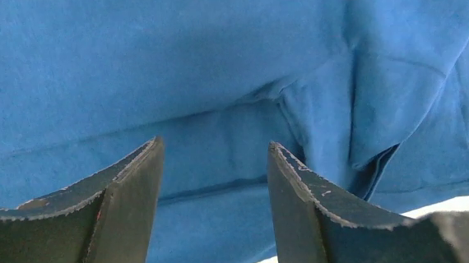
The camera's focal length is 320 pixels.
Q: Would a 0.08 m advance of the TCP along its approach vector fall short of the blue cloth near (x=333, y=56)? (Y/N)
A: Y
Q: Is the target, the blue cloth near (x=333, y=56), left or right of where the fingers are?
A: Right
